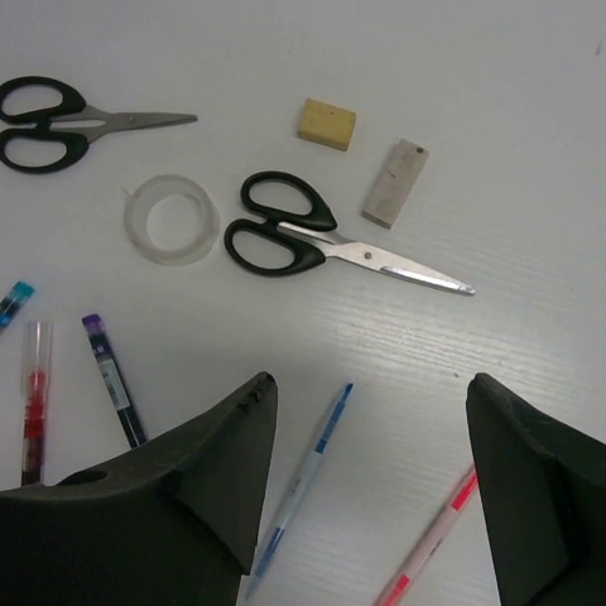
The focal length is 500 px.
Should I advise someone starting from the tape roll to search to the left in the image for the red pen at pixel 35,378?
yes
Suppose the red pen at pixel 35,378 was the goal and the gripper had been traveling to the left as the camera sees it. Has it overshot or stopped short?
stopped short
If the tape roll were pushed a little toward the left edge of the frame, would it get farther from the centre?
yes
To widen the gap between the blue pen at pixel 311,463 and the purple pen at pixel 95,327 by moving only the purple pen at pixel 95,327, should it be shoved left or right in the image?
left
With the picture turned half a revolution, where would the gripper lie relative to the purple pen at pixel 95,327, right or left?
left
